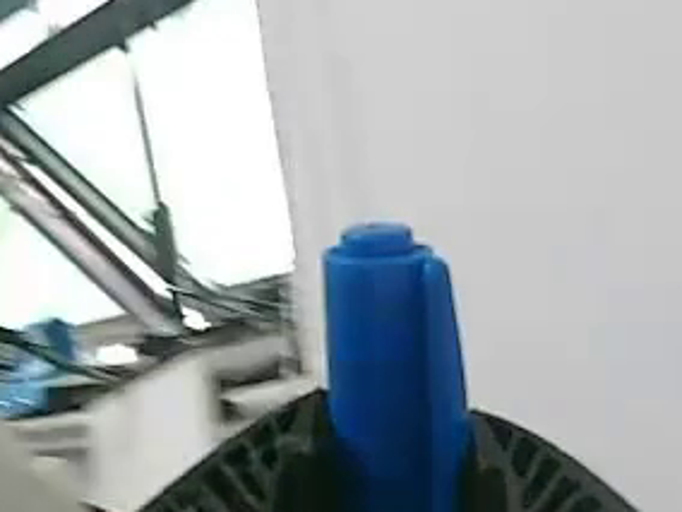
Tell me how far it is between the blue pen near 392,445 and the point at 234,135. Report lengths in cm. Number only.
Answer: 100.9
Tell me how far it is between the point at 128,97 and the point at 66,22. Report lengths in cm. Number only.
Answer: 13.5
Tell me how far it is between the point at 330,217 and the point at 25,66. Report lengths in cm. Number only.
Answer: 80.7
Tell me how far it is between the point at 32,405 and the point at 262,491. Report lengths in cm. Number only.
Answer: 95.2
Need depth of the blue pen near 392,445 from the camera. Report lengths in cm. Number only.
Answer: 11.8
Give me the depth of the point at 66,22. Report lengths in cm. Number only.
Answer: 133.2
